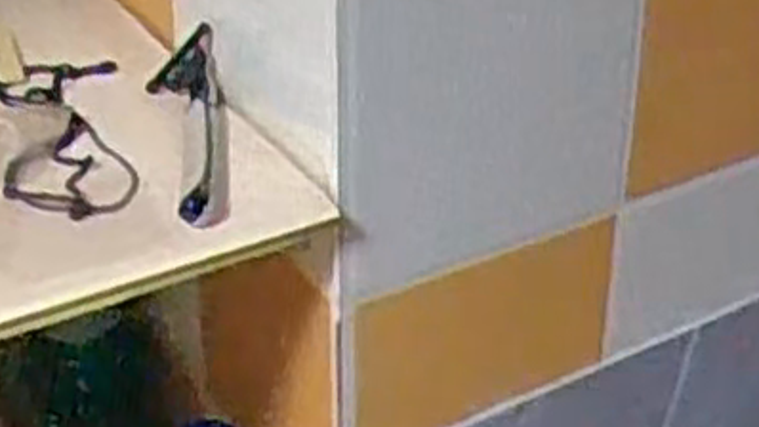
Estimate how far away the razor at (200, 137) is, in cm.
51.7
